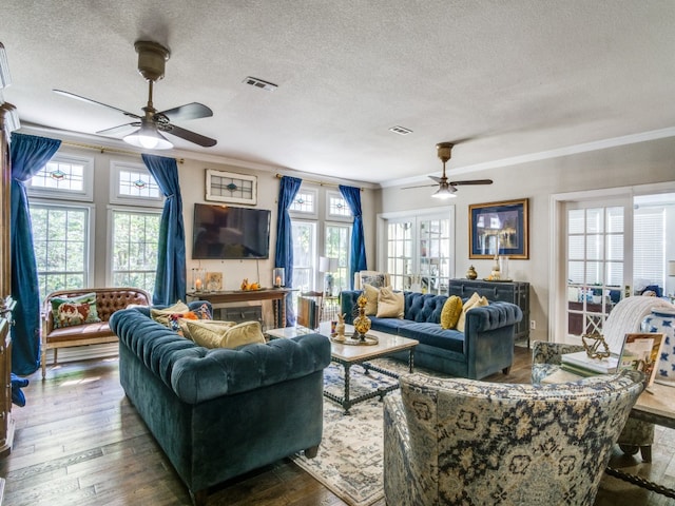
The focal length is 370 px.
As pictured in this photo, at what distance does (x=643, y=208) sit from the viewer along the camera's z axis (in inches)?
280

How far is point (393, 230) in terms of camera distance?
7609mm

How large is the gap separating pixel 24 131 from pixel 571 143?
661cm

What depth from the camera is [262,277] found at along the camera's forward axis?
6.20 meters

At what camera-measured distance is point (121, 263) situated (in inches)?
197

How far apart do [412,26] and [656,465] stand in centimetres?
316

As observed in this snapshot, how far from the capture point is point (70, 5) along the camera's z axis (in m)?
2.18

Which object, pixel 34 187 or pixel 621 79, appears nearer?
pixel 621 79

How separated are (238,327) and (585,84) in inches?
132

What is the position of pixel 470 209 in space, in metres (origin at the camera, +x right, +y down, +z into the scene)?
(2.18, -0.71, 6.07)

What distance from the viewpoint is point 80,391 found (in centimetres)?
355

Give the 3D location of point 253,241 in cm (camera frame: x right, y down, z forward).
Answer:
(-136, -18, 603)

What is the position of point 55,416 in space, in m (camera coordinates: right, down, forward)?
(-2.28, 1.33, 3.01)

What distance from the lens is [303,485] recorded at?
2.14 meters

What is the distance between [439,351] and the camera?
4.01 metres

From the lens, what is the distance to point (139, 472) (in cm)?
225

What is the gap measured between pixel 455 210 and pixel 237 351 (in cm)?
515

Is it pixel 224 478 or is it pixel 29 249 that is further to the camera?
pixel 29 249

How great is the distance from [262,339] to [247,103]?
239 centimetres

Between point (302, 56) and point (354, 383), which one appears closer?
point (302, 56)

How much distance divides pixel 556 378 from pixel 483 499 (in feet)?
3.77

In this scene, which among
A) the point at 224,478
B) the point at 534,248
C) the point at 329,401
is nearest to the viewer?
the point at 224,478

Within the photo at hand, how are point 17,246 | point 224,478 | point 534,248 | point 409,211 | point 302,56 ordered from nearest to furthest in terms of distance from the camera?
1. point 224,478
2. point 302,56
3. point 17,246
4. point 534,248
5. point 409,211
